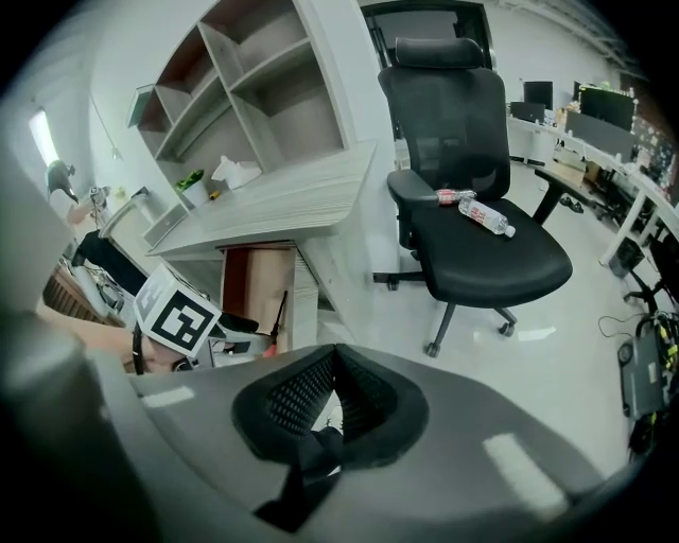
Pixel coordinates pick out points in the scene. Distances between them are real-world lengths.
distance between the spot at (x=383, y=279) and the spot at (x=448, y=260) ... 0.516 m
point-to-point distance the spot at (x=345, y=355)–the spot at (x=348, y=268) ... 0.334 m
the spot at (x=345, y=355) depth estimate ... 0.092 m
the spot at (x=348, y=268) depth from viewpoint ... 0.421 m
d(the spot at (x=454, y=299), the spot at (x=479, y=239)) ... 0.225 m
nearer to lens (the spot at (x=479, y=239) / the spot at (x=383, y=279)) ... the spot at (x=479, y=239)
nearer item, the spot at (x=355, y=354) vs the spot at (x=454, y=299) ... the spot at (x=355, y=354)
depth of the spot at (x=448, y=260) ... 0.365 m
